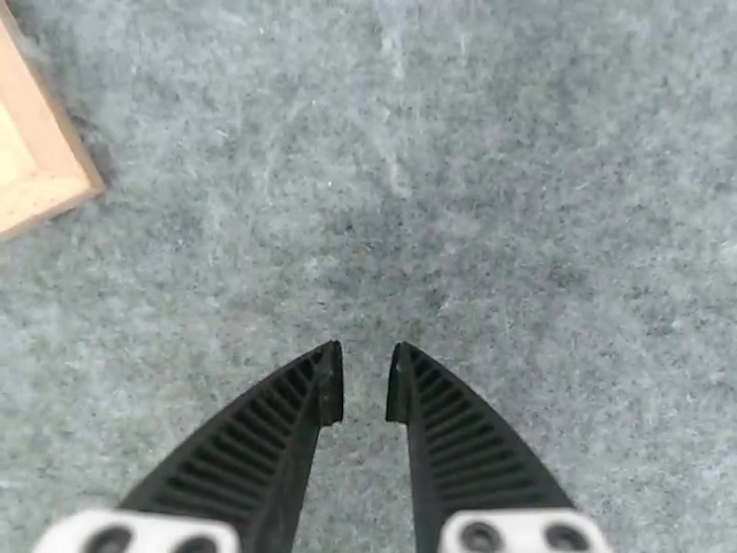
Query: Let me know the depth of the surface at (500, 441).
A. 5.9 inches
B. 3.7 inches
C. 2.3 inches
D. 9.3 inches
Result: B
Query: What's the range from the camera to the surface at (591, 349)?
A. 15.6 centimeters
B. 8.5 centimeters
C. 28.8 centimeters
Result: A
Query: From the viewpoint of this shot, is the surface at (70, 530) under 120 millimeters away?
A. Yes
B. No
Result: A
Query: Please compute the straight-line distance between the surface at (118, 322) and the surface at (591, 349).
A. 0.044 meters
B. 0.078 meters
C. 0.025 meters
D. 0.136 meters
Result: D
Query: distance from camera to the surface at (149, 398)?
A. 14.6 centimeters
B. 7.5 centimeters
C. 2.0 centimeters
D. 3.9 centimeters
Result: A
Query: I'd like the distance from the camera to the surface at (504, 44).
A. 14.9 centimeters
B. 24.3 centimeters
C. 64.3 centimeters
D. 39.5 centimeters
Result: A
